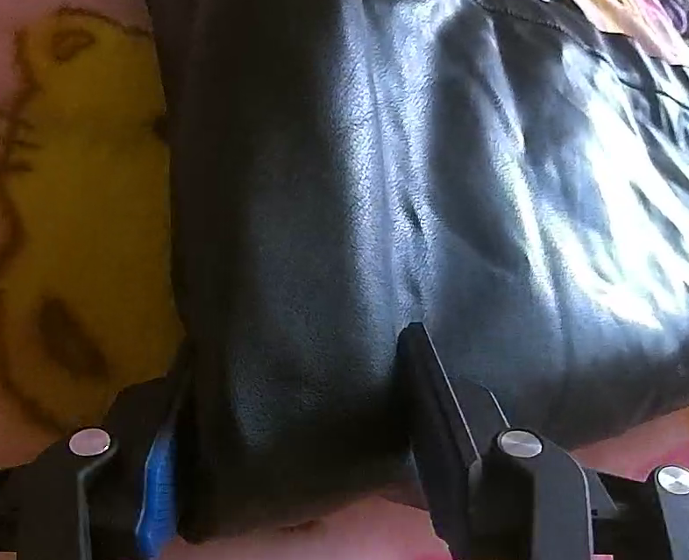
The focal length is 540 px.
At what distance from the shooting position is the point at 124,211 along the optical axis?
5.39 inches

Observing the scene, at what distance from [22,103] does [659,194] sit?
28.4cm

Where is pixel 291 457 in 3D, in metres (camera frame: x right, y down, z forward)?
(-0.010, 0.034, 0.100)

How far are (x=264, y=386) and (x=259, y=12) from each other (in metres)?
0.082

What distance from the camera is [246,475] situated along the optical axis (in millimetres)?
95

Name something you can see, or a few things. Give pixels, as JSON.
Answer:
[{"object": "glossy black leather garment", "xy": [389, 144]}]

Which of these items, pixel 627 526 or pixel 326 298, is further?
pixel 326 298

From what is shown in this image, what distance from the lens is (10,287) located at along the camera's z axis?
0.110 m

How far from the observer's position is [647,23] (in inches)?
24.66

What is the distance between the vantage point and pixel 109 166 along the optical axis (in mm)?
140

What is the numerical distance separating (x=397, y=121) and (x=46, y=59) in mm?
113

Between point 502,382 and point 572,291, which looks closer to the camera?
point 502,382

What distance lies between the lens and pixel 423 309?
0.134 m

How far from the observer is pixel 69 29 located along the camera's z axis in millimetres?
150

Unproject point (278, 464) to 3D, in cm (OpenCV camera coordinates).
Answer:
(-1.2, 3.5, 9.8)

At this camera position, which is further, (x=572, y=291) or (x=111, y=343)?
(x=572, y=291)

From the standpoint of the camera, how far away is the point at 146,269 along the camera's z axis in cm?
13.4

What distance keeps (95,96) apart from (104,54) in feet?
0.062
